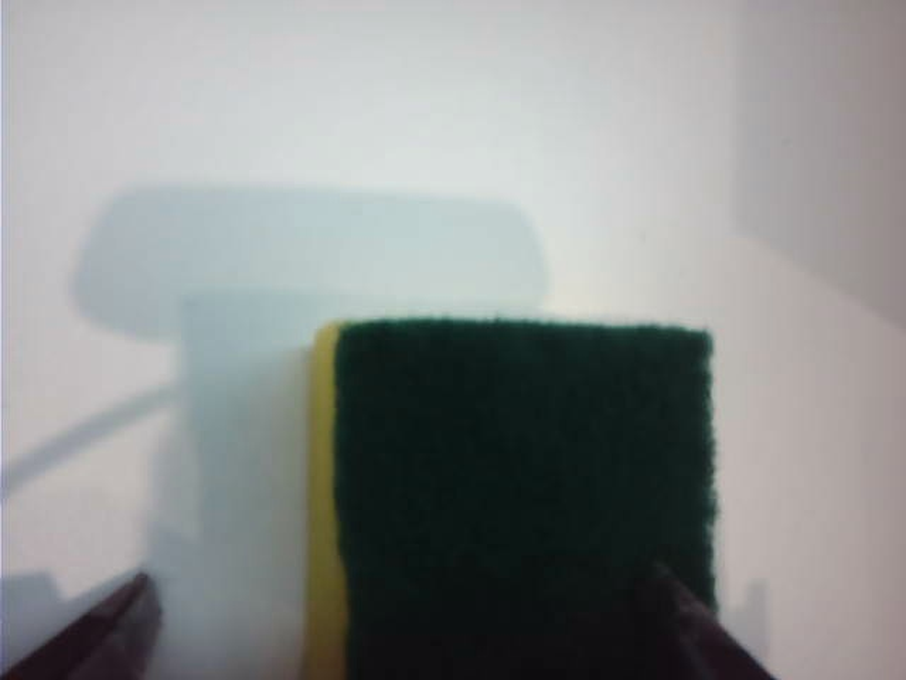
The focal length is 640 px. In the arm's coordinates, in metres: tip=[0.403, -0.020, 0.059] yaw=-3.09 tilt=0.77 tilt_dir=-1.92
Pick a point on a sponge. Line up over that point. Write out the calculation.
Sponge: at (524, 483)
Where the gripper would land: (402, 599)
Error right in the image ≈ 0.016 m
Error up in the image ≈ 0.017 m
Image right, in the arm's axes = (cos(yaw), sin(yaw)) = (cos(-3.09), sin(-3.09)) = (-0.999, -0.052)
Image up, in the arm's axes = (-sin(yaw), cos(yaw)) = (0.052, -0.999)
Move = error right × image right + error up × image up = 0.016 × (-0.999, -0.052) + 0.017 × (0.052, -0.999) = (-0.015, -0.018) m
Goal = tip + move = (0.403, -0.020) + (-0.015, -0.018) = (0.388, -0.038) m
Length of the move = √((-0.015)² + (-0.018)²) = 0.023 m
Lined up to begin with (within 0.02 m)? 0.023 ≥ 0.02, so no
